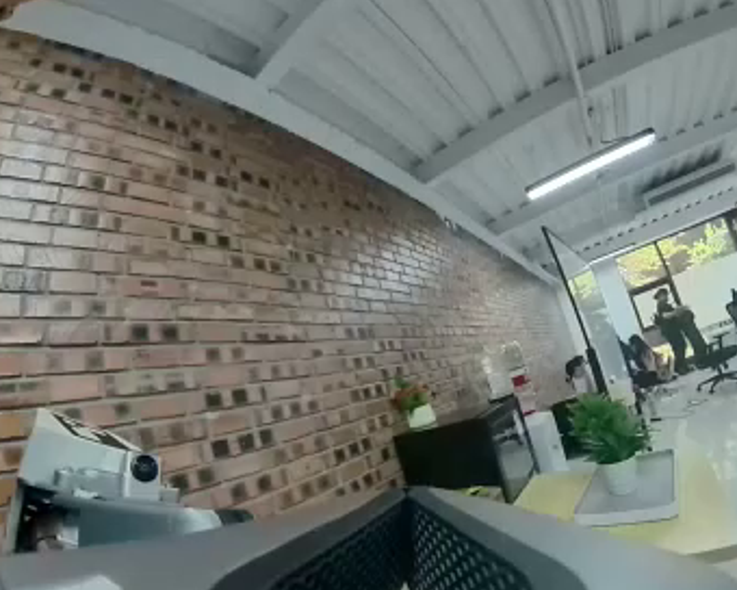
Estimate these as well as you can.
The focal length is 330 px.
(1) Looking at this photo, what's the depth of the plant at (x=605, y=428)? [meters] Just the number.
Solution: 0.632
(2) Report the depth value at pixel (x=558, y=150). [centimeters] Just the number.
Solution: 274.1
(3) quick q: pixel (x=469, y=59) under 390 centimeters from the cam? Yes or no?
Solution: Yes.
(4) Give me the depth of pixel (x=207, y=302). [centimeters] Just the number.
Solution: 90.7
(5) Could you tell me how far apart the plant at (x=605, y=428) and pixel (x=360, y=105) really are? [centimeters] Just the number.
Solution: 220.8
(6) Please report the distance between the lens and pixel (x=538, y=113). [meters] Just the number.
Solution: 2.011
